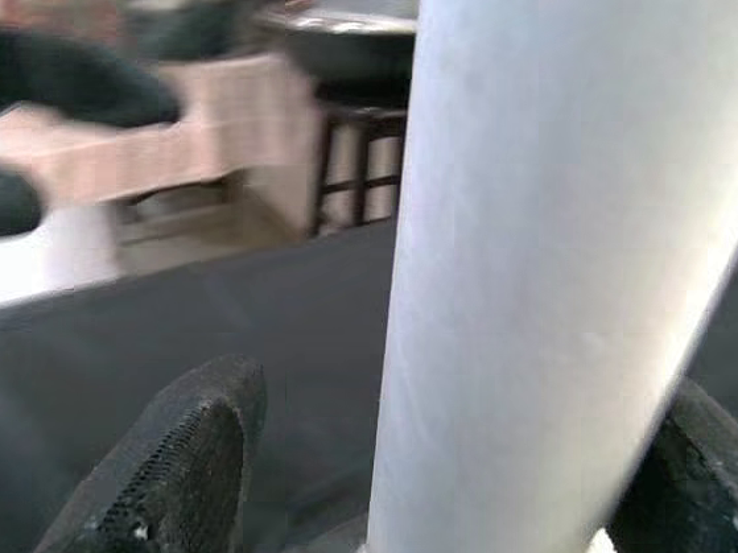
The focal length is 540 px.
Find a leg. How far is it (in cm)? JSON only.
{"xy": [541, 298], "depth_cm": 5.3}
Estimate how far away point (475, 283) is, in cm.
5.5
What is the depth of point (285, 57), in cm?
84.8
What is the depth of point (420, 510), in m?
0.071
